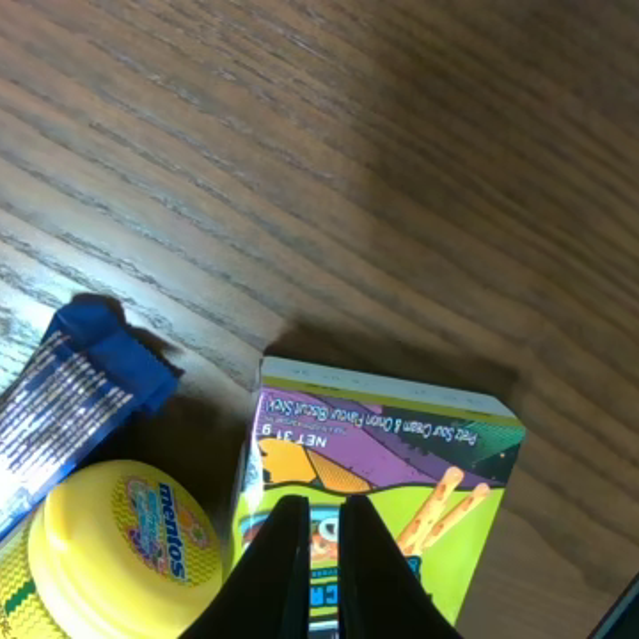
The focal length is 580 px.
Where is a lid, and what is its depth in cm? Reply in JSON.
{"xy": [125, 549], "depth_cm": 14.6}
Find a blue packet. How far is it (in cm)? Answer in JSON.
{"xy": [93, 380], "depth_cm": 16.2}
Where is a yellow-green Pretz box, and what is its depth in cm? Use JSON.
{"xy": [393, 441], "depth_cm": 16.4}
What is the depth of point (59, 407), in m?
0.161
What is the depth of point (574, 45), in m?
0.162
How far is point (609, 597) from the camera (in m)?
0.219
